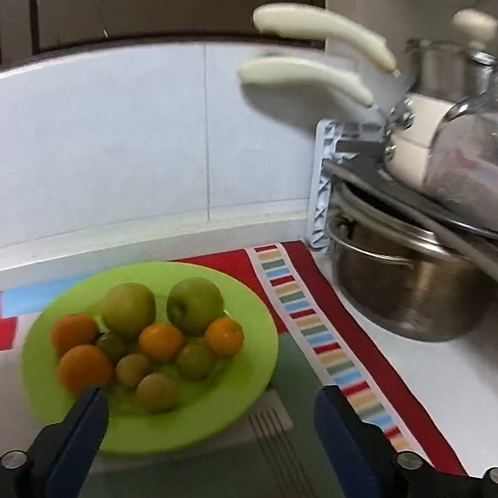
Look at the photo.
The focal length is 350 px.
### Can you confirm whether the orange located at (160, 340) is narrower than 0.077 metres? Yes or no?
Yes

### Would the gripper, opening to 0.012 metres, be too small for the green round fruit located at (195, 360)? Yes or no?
Yes

